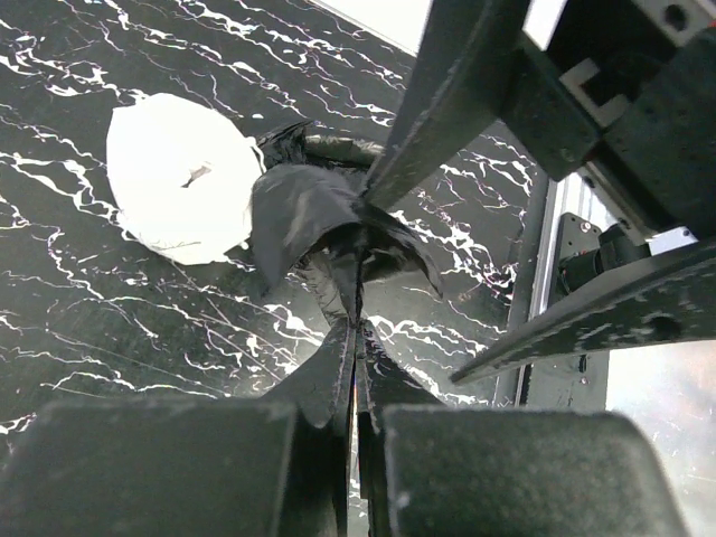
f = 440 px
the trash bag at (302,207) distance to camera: 16.8 cm.
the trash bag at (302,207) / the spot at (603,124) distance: 10.4 cm.
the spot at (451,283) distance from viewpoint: 54.2 cm.
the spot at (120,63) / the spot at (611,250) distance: 59.5 cm.
